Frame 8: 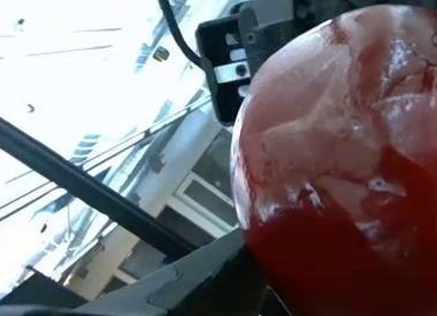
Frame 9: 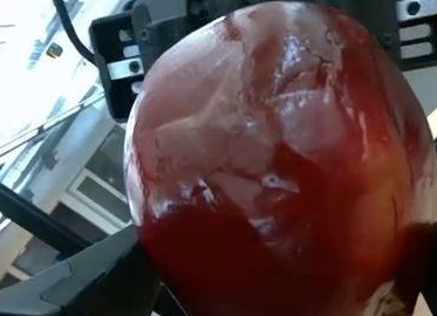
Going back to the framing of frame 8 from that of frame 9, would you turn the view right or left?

Left.

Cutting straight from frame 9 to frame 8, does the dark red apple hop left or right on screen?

Right.

